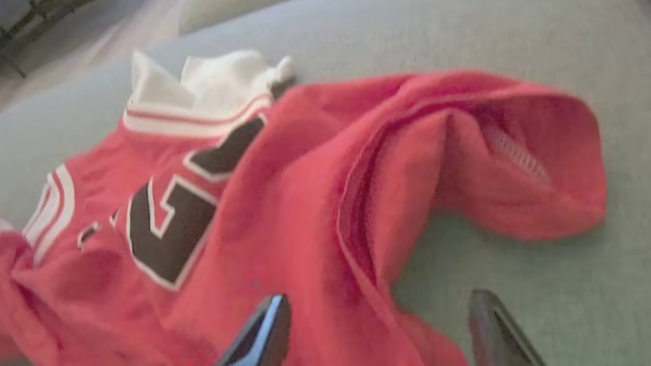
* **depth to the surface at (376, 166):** 16.7 centimeters
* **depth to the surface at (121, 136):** 35.0 centimeters
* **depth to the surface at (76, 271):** 21.4 centimeters
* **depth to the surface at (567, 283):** 15.4 centimeters
